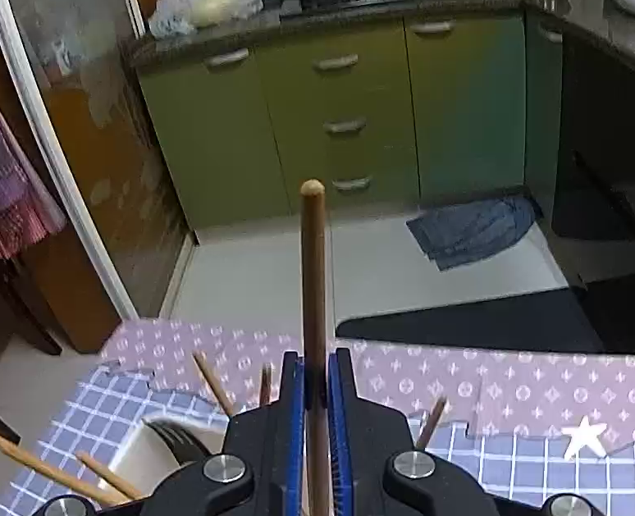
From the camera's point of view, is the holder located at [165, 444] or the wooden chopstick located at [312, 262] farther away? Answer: holder
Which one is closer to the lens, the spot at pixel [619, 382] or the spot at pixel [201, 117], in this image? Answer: spot at pixel [619, 382]
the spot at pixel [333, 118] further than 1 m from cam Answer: yes
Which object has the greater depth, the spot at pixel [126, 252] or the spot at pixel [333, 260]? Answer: spot at pixel [333, 260]
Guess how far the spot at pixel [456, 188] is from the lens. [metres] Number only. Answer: 1.80
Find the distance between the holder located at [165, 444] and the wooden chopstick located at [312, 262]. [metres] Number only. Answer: 0.19
